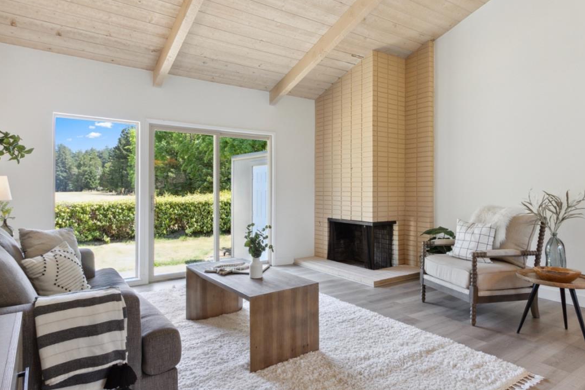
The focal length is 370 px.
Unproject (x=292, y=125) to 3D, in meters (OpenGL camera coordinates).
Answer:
(0.01, 1.09, -5.81)

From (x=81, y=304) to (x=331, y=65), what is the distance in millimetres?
4494

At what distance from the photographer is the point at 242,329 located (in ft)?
10.3

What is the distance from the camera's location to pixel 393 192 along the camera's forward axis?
17.2 ft

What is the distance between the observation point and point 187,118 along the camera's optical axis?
15.9ft

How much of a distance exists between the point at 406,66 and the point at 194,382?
4833 mm

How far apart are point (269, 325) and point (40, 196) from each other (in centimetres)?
297

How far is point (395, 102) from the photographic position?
5267mm

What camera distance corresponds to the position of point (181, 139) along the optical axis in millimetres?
4886

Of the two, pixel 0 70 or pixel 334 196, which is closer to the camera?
pixel 0 70

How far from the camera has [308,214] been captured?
601 cm

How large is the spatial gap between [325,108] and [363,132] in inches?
38.7

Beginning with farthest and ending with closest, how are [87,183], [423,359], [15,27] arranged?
[87,183], [15,27], [423,359]

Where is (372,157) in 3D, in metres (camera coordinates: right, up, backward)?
(1.08, 0.51, -4.98)

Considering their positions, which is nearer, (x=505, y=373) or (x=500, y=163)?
(x=505, y=373)

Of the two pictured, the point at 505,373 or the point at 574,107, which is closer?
the point at 505,373

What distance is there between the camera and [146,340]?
5.93 feet

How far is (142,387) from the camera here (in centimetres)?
180

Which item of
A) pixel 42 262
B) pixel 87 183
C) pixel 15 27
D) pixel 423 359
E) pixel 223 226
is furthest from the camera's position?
pixel 223 226

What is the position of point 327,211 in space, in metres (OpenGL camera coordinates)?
(0.54, -0.25, -5.85)

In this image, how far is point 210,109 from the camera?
501 cm

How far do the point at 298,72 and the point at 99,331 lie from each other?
4.04 metres

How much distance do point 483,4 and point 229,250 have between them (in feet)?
15.0
